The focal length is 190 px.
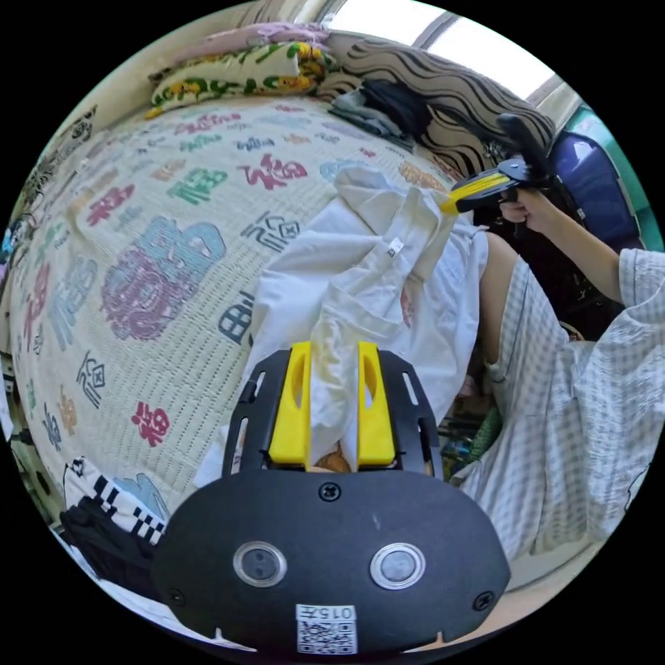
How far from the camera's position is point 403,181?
40.9 cm

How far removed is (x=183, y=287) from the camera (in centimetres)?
20.8

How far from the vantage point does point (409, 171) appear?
454mm

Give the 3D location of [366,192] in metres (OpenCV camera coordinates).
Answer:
(0.052, -0.255, 0.278)

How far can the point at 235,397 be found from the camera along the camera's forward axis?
0.21 metres

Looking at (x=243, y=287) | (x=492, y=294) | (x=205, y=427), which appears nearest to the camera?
(x=205, y=427)

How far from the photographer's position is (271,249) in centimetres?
25.7

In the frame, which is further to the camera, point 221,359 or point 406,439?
point 221,359

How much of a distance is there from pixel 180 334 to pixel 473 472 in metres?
0.53

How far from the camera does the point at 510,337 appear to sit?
0.33m

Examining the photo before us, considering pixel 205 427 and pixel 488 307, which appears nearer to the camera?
pixel 205 427

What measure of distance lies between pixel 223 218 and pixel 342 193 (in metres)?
0.21

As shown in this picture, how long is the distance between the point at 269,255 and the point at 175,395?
22.4 cm

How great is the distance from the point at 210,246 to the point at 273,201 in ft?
0.45

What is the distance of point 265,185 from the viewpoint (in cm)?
28.0

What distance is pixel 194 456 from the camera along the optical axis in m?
0.17

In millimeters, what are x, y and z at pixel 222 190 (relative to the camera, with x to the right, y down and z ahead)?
(-207, -271, 253)

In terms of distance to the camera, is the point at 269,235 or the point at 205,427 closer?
the point at 205,427

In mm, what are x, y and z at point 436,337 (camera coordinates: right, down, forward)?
(168, -3, 301)

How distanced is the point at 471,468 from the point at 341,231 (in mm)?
492

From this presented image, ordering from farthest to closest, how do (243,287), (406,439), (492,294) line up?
(492,294) > (243,287) > (406,439)

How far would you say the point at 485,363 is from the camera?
415 millimetres

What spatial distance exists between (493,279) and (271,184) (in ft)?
1.78
